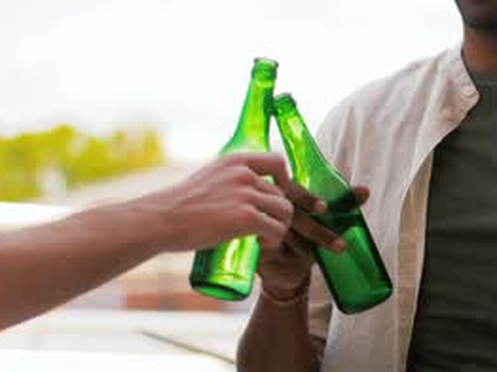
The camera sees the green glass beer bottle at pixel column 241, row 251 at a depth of 2.08 meters.
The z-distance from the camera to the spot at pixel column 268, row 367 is 2.16 meters.
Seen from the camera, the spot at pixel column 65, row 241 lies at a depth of 1.72 meters.
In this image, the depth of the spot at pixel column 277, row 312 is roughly 2.13 meters.
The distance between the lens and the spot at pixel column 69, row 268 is 1.72 meters.
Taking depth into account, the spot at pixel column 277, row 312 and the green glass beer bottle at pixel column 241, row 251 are 0.08 meters apart.
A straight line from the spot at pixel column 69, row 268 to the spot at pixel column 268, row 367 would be 0.47 meters long.
